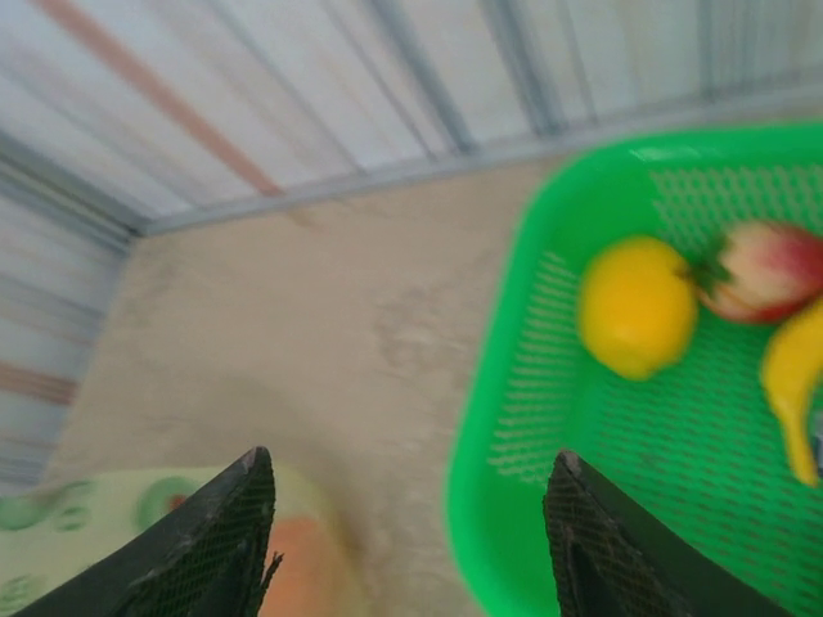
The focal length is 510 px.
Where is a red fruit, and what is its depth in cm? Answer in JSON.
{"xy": [759, 275], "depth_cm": 25.8}
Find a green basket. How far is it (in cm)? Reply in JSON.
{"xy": [687, 440], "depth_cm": 29.3}
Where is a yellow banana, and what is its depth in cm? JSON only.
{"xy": [792, 360], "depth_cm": 25.9}
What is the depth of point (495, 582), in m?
0.231
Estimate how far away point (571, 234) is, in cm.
30.7
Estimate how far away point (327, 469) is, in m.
0.413
